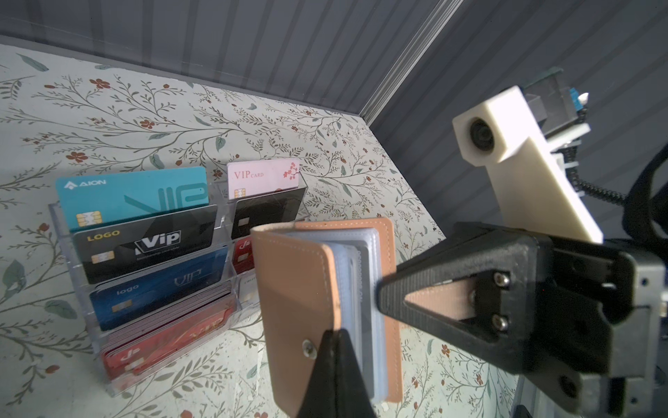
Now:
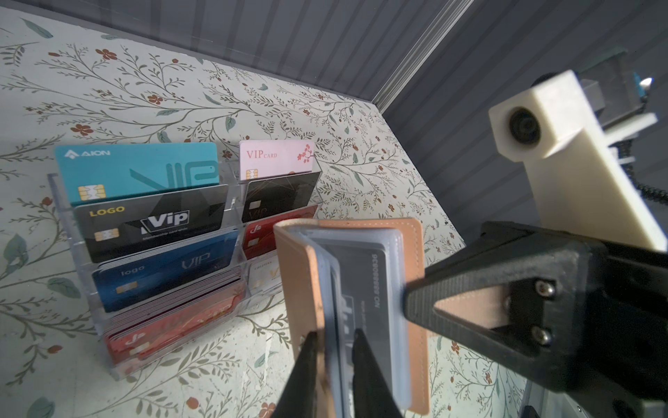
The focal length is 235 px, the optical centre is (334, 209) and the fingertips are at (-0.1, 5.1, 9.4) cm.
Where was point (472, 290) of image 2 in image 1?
[439, 283]
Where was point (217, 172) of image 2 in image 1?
[207, 193]
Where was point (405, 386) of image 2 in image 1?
[383, 377]
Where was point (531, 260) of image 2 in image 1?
[488, 254]
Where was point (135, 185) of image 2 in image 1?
[129, 209]
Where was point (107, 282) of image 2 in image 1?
[104, 301]
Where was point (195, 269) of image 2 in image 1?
[187, 285]
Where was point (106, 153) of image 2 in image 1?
[103, 182]
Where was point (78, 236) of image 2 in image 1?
[76, 260]
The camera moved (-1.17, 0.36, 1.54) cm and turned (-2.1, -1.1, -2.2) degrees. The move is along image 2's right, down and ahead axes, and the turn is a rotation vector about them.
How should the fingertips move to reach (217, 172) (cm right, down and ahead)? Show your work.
In image 1: (207, 193)
Lens distortion: small
Corrected for the turn = (207, 193) rotated by (2.1, 1.1, 2.2) degrees = (213, 180)
Disparity in y = 180 - 172 = 8 px, too small to triangulate
Depth ≈ 19.5 cm
Right of the camera ≈ -9.7 cm
Down from the camera ≈ -2.9 cm
From the fingertips = (right, down, depth) - fingertips = (-9.7, -2.9, 19.5) - (-0.1, 5.1, 9.4) = (-9.6, -8.0, 10.1) cm
Would the fingertips close on that exact spot? no
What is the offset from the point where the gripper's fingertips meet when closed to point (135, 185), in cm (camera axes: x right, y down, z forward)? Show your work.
In image 1: (129, 209)
Lens distortion: small
Corrected for the turn = (129, 209) rotated by (2.1, 1.1, 2.2) degrees = (137, 193)
Disparity in y = 193 - 185 = 8 px, too small to triangulate
Depth ≈ 15.7 cm
Right of the camera = (x - centre x) × depth / focal length = (135 - 334) × 15.7 / 235 = -13.3 cm
Down from the camera = (y - centre y) × depth / focal length = (185 - 209) × 15.7 / 235 = -1.6 cm
From the fingertips = (right, down, depth) - fingertips = (-13.3, -1.6, 15.7) - (-0.1, 5.1, 9.4) = (-13.2, -6.7, 6.3) cm
Would the fingertips close on that exact spot? no
